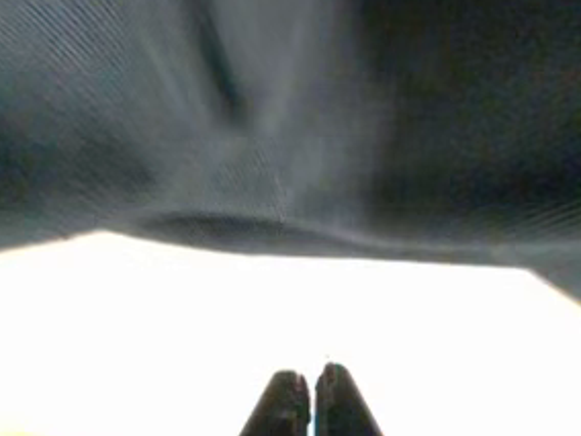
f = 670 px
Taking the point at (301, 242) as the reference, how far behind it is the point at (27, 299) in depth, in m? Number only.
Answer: 0.057
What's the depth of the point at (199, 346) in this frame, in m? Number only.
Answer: 0.199
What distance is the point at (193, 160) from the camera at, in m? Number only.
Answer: 0.124
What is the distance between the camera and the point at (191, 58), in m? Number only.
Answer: 0.109
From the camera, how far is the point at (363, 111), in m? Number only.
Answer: 0.105
